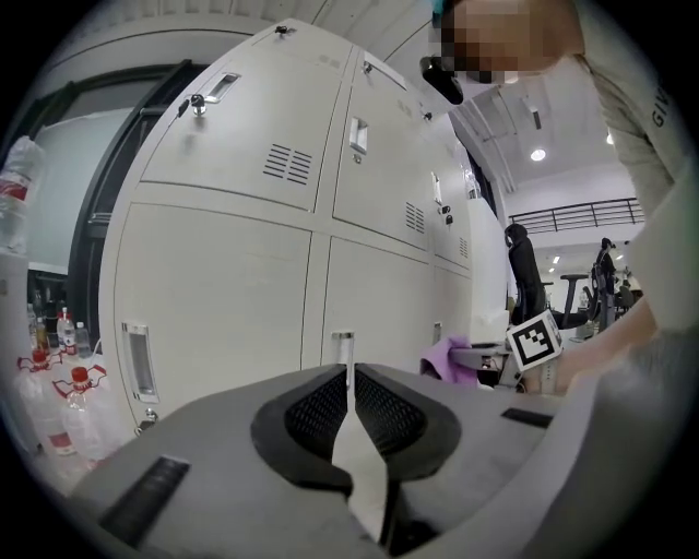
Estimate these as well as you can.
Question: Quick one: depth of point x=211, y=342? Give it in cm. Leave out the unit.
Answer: 15.8

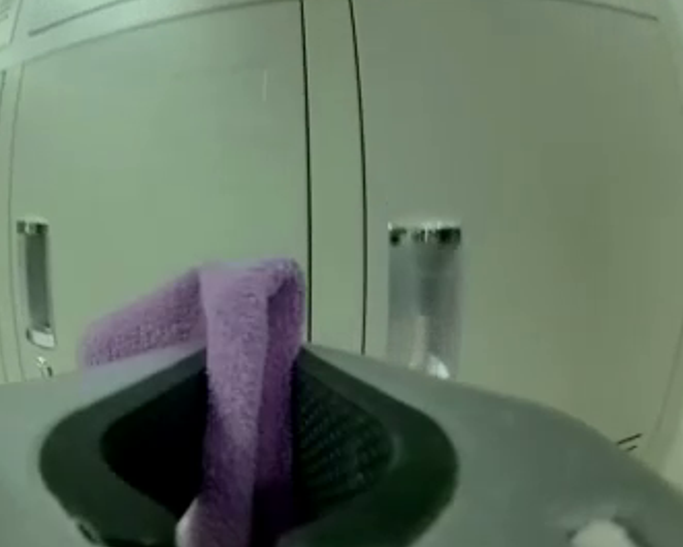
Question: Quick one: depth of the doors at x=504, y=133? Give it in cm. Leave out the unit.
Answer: 17.1

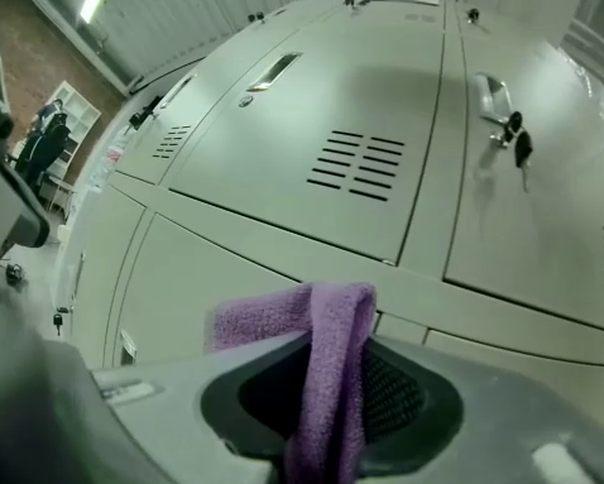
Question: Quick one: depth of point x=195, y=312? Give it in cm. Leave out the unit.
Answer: 15.2

